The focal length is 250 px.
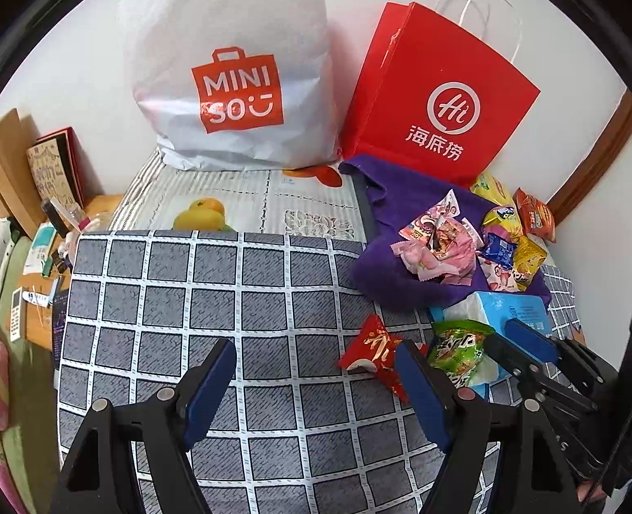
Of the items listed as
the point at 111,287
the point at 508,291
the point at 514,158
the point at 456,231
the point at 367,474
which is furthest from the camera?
the point at 514,158

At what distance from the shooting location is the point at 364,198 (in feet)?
0.934

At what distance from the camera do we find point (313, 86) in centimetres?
21.7

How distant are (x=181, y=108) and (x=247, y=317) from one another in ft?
0.768

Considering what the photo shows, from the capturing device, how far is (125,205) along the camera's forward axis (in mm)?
232

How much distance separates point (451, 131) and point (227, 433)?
0.429 metres

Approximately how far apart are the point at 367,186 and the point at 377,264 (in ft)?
0.379

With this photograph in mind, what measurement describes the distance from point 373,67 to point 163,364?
1.321 feet

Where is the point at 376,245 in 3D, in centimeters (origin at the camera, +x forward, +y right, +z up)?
(22.5, 5.4, 1.1)

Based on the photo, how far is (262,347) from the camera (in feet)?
0.596

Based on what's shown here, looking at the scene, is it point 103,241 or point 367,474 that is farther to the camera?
point 103,241

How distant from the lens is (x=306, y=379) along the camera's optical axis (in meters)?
0.174

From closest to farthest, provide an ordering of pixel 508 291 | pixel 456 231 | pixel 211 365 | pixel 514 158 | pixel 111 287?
pixel 211 365, pixel 111 287, pixel 456 231, pixel 508 291, pixel 514 158

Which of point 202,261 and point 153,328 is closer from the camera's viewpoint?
point 153,328

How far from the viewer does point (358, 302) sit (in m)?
0.227

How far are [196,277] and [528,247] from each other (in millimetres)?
433

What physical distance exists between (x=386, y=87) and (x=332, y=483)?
401 mm

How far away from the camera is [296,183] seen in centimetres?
30.7

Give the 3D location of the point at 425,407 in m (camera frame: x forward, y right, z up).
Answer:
(0.071, 0.039, -0.052)

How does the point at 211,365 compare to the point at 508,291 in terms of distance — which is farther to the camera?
the point at 508,291

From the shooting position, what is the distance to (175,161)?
0.898 feet

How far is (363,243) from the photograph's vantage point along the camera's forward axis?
10.47 inches

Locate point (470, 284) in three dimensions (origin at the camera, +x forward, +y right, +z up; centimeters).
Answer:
(27.8, 19.8, -3.1)
